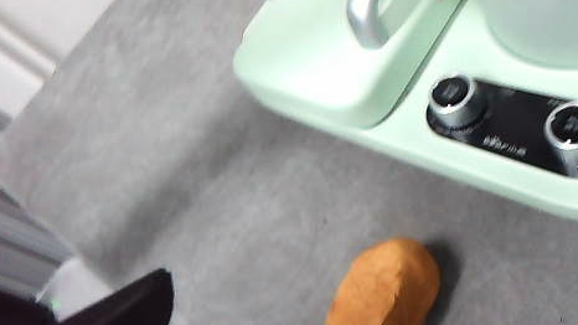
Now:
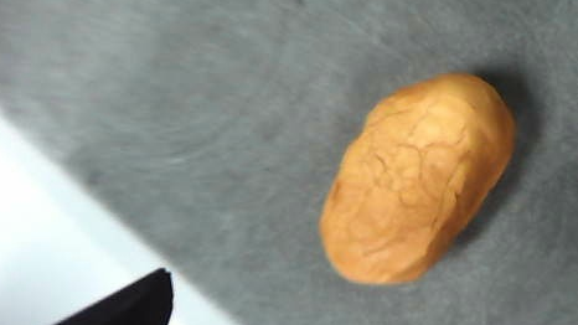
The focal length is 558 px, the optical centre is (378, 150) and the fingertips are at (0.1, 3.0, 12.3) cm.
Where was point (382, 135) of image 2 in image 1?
[357, 271]
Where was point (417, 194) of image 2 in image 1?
[374, 298]
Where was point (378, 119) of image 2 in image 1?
[356, 264]
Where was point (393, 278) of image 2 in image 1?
out of view
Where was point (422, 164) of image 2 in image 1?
[376, 282]
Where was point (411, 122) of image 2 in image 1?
[371, 261]
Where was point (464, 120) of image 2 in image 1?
[397, 255]
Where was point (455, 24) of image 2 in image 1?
[409, 221]
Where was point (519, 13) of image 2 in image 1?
[442, 212]
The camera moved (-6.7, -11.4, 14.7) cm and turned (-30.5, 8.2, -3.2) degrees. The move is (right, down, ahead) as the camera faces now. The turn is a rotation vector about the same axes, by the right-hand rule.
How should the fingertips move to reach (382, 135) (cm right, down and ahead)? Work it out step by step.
Match in image 1: (357, 271)
Lens distortion: small
Corrected for the turn = (357, 271) rotated by (30.5, -8.2, 3.2) degrees = (274, -39)
Disparity in y = -39 - 135 = -174 px
Pixels from centre = -39 - 150 = -189 px
Depth = (focal length * move down - pixels from centre * move ahead) / disparity = (558 * (-11.4) - (-189) * 14.7) / (-174) = (-6361.2 - (-2778.3)) / (-174) = -3582.9 / (-174) = 20.6 cm
Right of the camera = (x - centre x) * depth / focal length = (382 - 378) * 20.6 / 558 = 0.1 cm
Down from the camera = (y - centre y) * depth / focal length = (135 - 150) * 20.6 / 558 = -0.6 cm
From the fingertips = (right, down, depth) - fingertips = (0.1, -0.6, 20.6) - (0.1, 3.0, 12.3) = (0.0, -3.6, 8.3) cm
Would the fingertips close on that exact spot? no
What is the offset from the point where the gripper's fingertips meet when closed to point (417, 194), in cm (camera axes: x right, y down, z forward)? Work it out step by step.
Match in image 1: (374, 298)
Lens distortion: small
Corrected for the turn = (374, 298) rotated by (30.5, -8.2, 3.2) degrees = (292, -10)
Disparity in y = -10 - 194 = -204 px
Pixels from centre = -10 - 150 = -160 px
Depth = (focal length * move down - pixels from centre * move ahead) / disparity = (558 * (-11.4) - (-160) * 14.7) / (-204) = (-6361.2 - (-2352)) / (-204) = -4009.2 / (-204) = 19.7 cm
Right of the camera = (x - centre x) * depth / focal length = (417 - 378) * 19.7 / 558 = 1.4 cm
Down from the camera = (y - centre y) * depth / focal length = (194 - 150) * 19.7 / 558 = 1.6 cm
From the fingertips = (right, down, depth) - fingertips = (1.4, 1.6, 19.7) - (0.1, 3.0, 12.3) = (1.3, -1.4, 7.4) cm
Would the fingertips close on that exact spot? no
